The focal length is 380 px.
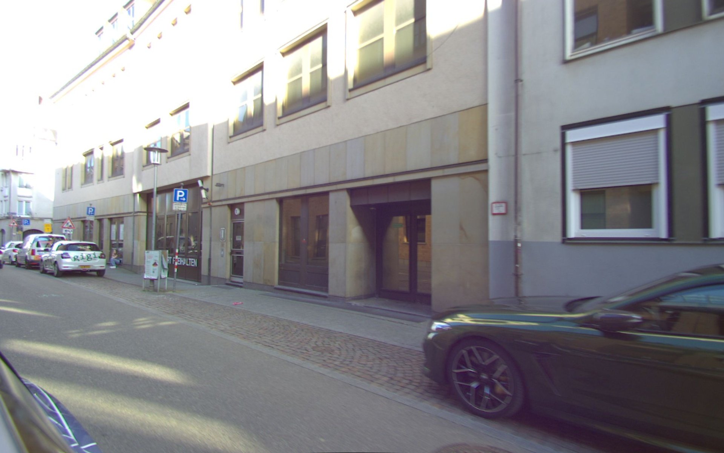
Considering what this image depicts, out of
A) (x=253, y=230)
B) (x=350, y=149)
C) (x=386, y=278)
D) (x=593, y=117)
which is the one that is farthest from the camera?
(x=253, y=230)

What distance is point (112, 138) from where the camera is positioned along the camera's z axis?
22.1m

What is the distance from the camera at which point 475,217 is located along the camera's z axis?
6700mm

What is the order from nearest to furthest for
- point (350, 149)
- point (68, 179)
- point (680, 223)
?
point (680, 223) < point (350, 149) < point (68, 179)

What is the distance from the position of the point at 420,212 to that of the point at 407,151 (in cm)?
170

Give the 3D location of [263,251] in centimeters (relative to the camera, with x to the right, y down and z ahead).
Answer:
(-282, 79, 1148)

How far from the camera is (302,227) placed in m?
10.4

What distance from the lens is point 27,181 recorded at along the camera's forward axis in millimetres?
37442

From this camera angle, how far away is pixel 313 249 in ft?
34.8

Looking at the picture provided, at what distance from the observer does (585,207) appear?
219 inches

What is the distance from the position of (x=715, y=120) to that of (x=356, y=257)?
21.9 ft

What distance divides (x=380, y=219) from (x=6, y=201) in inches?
1713

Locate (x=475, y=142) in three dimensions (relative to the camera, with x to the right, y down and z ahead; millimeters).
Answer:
(2123, -1433, 6705)

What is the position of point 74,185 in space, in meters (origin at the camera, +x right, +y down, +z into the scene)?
(-19.57, -2.66, 26.16)

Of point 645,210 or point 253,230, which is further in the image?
point 253,230

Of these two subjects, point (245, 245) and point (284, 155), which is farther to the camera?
point (245, 245)

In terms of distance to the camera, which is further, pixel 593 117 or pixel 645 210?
pixel 593 117

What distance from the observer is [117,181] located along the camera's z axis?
21.4 m

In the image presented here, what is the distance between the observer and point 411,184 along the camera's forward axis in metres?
7.85

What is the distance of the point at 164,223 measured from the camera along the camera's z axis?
59.5 feet

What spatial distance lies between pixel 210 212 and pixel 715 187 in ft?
44.7

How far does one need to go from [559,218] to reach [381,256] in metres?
4.73

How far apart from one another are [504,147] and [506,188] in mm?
683
